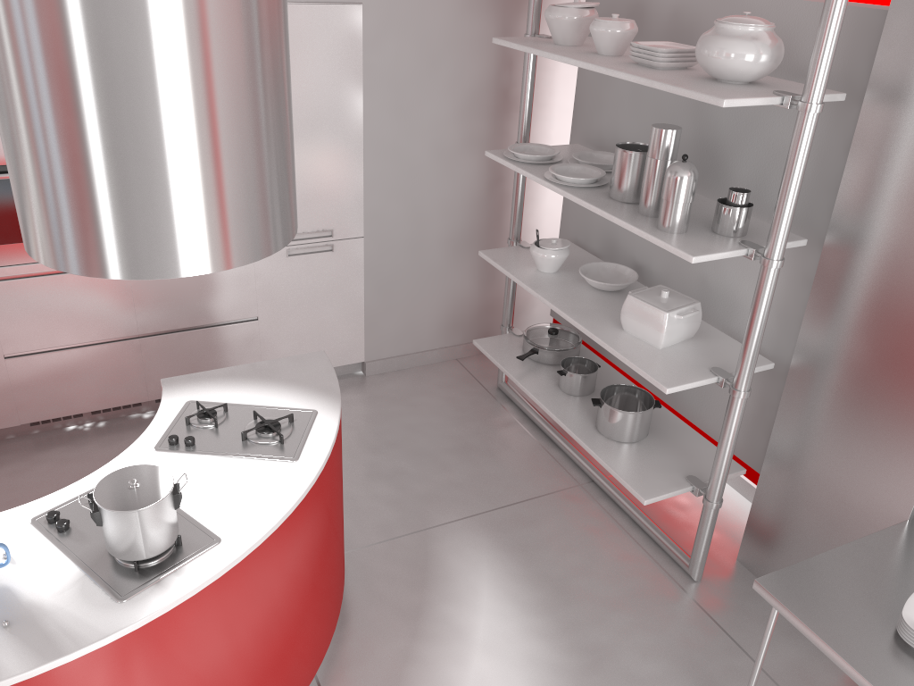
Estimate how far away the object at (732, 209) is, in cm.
284.8
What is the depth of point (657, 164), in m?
2.906
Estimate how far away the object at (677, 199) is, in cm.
281.6
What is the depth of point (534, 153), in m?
3.681
